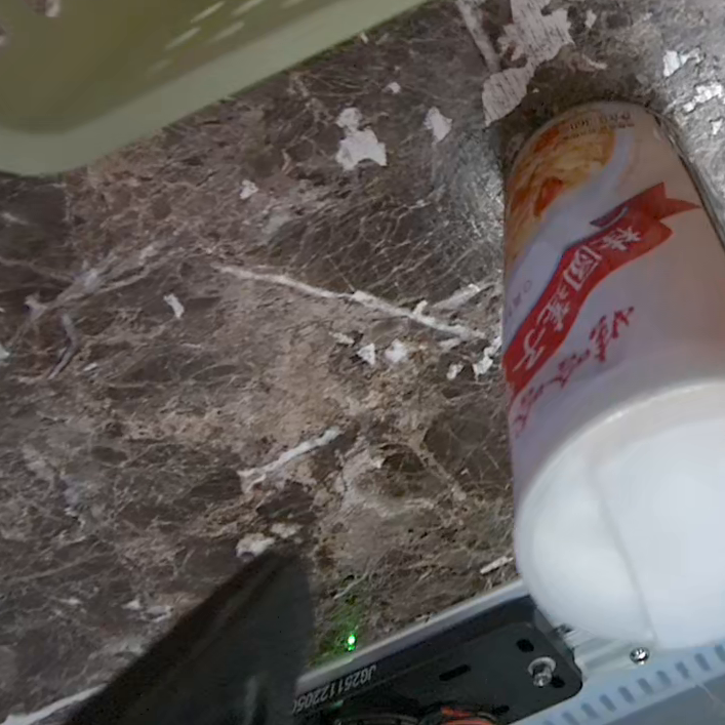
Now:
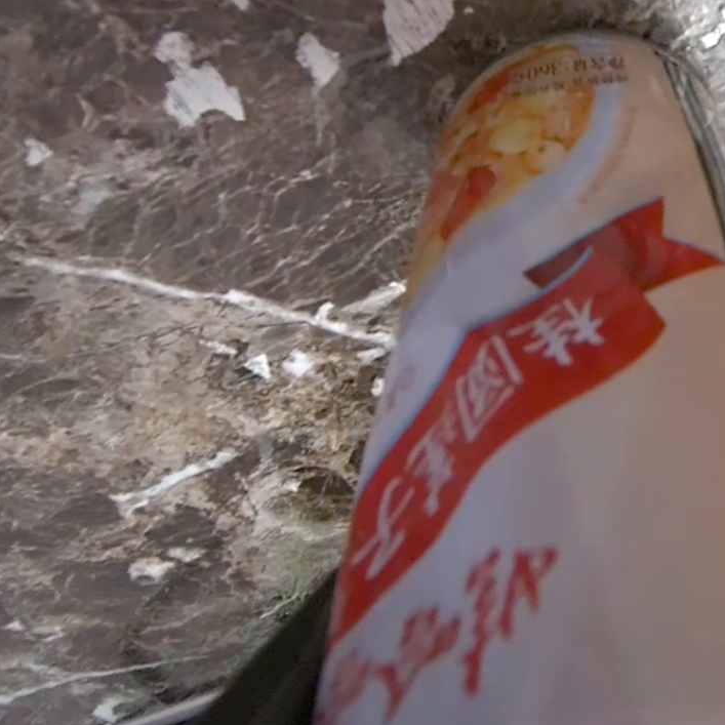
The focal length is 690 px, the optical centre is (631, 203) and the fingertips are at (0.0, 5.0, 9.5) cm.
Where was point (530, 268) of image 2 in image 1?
[593, 220]
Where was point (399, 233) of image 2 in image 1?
[478, 245]
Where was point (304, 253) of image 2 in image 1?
[411, 262]
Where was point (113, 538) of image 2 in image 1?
[231, 513]
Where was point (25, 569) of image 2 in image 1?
[156, 544]
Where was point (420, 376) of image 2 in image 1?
[539, 274]
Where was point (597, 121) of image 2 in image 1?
[618, 148]
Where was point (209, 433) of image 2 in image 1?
[322, 412]
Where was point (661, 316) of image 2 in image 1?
[669, 228]
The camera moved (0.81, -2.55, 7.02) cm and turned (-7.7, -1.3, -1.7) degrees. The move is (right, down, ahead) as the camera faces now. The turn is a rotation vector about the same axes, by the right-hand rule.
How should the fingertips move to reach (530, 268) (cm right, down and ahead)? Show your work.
Same point in image 1: (593, 220)
Lens distortion: small
Without the rotation = (593, 220) rotated by (7.7, 1.3, 1.7) degrees = (609, 126)
Parallax in y = 126 - 268 = -142 px
Pixels from centre = 126 - 203 = -77 px
Depth = (focal length × move down - pixels from centre × move ahead) / parallax = (690 × (-2.55) - (-77) × 7.02) / (-142) = (-1759.5 - (-540.54)) / (-142) = -1218.96 / (-142) = 8.6 cm
Right of the camera = (x - centre x) × depth / focal length = (530 - 631) × 8.6 / 690 = -1.3 cm
Down from the camera = (y - centre y) × depth / focal length = (268 - 203) × 8.6 / 690 = 0.8 cm
Offset = (right, down, depth) - fingertips = (-1.3, 0.8, 8.6) - (0.0, 5.0, 9.5) = (-1.3, -4.2, -0.9) cm
If I closed now, would that point be between the fingertips? no
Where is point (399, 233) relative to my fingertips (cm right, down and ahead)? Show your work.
Same point in image 1: (478, 245)
Lens distortion: small
Without the rotation = (478, 245) rotated by (7.7, 1.3, 1.7) degrees = (494, 148)
Parallax in x = 494 - 399 = 95 px
Pixels from centre = 494 - 631 = -137 px
Depth = (focal length × move right - pixels from centre × move ahead) / parallax = (690 × 0.81 - (-137) × 7.02) / 95 = (558.9 - (-961.74)) / 95 = 1520.64 / 95 = 16.0 cm
Right of the camera = (x - centre x) × depth / focal length = (399 - 631) × 16.0 / 690 = -5.4 cm
Down from the camera = (y - centre y) × depth / focal length = (233 - 203) × 16.0 / 690 = 0.7 cm
Offset = (right, down, depth) - fingertips = (-5.4, 0.7, 16.0) - (0.0, 5.0, 9.5) = (-5.4, -4.3, 6.5) cm
If I closed now, would that point be between the fingertips? no
